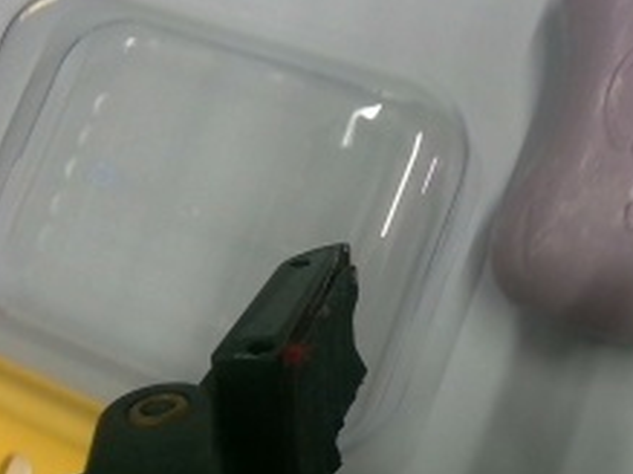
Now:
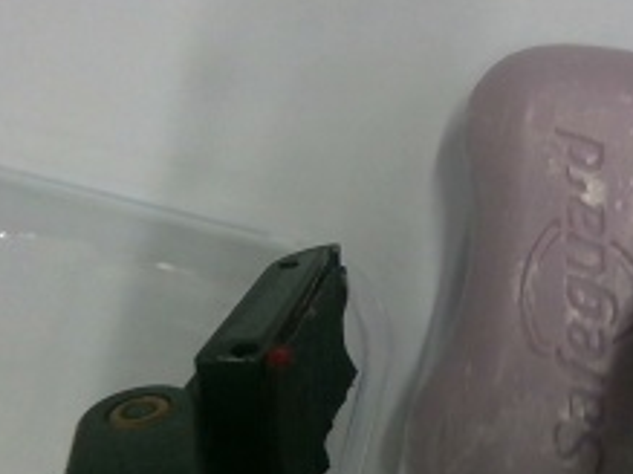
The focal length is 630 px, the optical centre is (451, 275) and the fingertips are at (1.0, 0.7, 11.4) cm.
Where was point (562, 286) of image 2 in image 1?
out of view
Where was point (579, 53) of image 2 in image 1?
out of view
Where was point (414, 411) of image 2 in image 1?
[504, 206]
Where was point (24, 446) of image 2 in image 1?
[157, 244]
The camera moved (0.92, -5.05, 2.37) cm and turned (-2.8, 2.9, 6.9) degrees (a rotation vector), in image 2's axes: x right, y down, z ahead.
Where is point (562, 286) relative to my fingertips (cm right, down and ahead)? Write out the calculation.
Match in image 1: out of view, so can't triangulate
Depth ≈ 10.9 cm
Right of the camera = (x - centre x) · depth / focal length = (562 - 451) · 10.9 / 630 = 1.9 cm
Down from the camera = (y - centre y) · depth / focal length = (286 - 275) · 10.9 / 630 = 0.2 cm
From the fingertips = (right, down, depth) - fingertips = (1.9, 0.2, 10.9) - (1.0, 0.7, 11.4) = (0.9, -0.5, -0.5) cm
If I closed now, would that point be between the fingertips? yes
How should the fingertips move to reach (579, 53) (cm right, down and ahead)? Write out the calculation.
Match in image 1: out of view, so can't triangulate
Depth ≈ 11.9 cm
Right of the camera = (x - centre x) · depth / focal length = (579 - 451) · 11.9 / 630 = 2.4 cm
Down from the camera = (y - centre y) · depth / focal length = (53 - 275) · 11.9 / 630 = -4.2 cm
From the fingertips = (right, down, depth) - fingertips = (2.4, -4.2, 11.9) - (1.0, 0.7, 11.4) = (1.4, -4.9, 0.5) cm
If I closed now, would that point be between the fingertips? no
